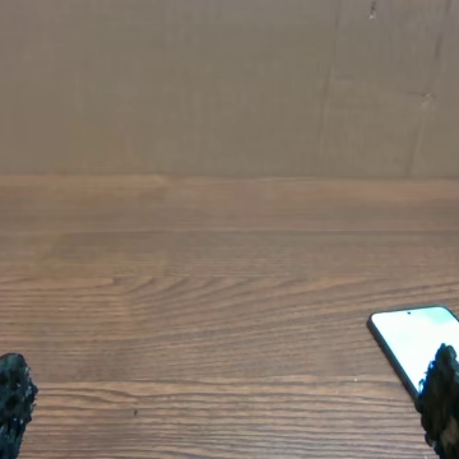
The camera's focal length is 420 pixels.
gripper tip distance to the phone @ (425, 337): 28.9 cm.
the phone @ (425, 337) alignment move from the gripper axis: Right by 15.5 cm, down by 15.2 cm.
